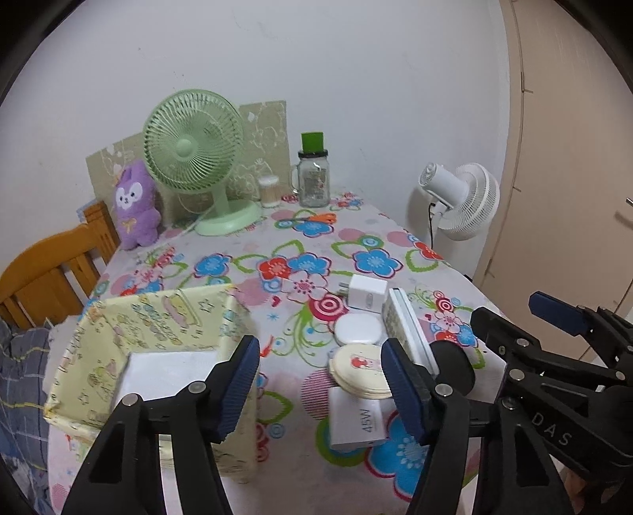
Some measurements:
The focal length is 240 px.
Query: Of the spot at [386, 443] and the spot at [406, 398], which has the smaller depth?
a. the spot at [406, 398]
b. the spot at [386, 443]
Result: a. the spot at [406, 398]
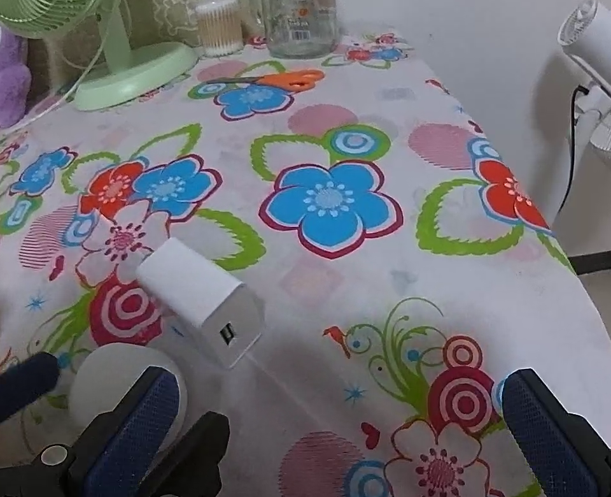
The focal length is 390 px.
Query: Of the spot at [145, 43] and the spot at [587, 245], which has the smaller depth?
a. the spot at [145, 43]
b. the spot at [587, 245]
Result: a. the spot at [145, 43]
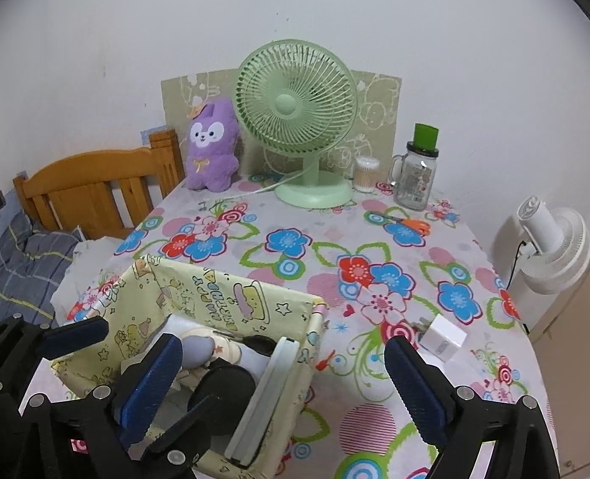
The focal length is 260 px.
Query: Of the spot at [352, 302] and the spot at [279, 434], which has the smaller depth?
a. the spot at [279, 434]
b. the spot at [352, 302]
Result: a. the spot at [279, 434]
